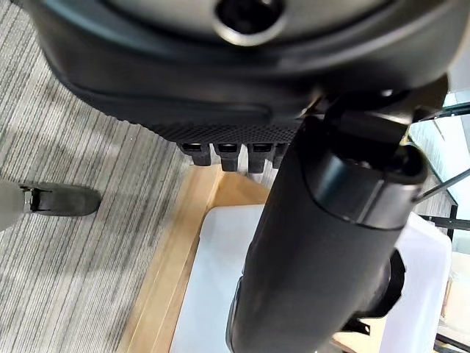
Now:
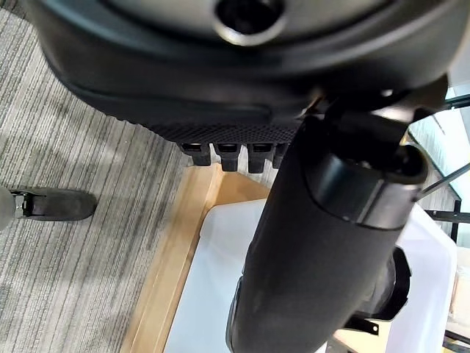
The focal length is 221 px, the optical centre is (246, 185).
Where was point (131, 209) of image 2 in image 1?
[134, 206]
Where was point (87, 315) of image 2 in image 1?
[88, 309]
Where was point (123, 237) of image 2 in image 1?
[126, 234]
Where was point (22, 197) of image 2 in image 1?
[30, 192]
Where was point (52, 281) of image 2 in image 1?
[55, 275]
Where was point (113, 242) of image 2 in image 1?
[116, 238]
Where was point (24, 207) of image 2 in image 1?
[31, 202]
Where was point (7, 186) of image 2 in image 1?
[14, 180]
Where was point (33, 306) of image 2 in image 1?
[36, 299]
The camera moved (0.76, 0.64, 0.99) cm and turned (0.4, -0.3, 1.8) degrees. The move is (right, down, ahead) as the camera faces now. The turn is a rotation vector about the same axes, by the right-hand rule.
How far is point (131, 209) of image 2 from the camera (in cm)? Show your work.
In image 1: (134, 206)
Lens distortion: small
Without the rotation = (134, 206) rotated by (-0.4, 0.3, -1.8) degrees = (136, 211)
Parallax in x = 136 − 131 = 5 px, too small to triangulate
Estimated depth ≈ 50.8 cm
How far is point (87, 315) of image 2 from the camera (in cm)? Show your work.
In image 1: (88, 309)
Lens distortion: small
Without the rotation = (88, 309) rotated by (-0.4, 0.3, -1.8) degrees = (93, 315)
Parallax in x = 93 − 87 = 6 px, too small to triangulate
Estimated depth ≈ 46.9 cm
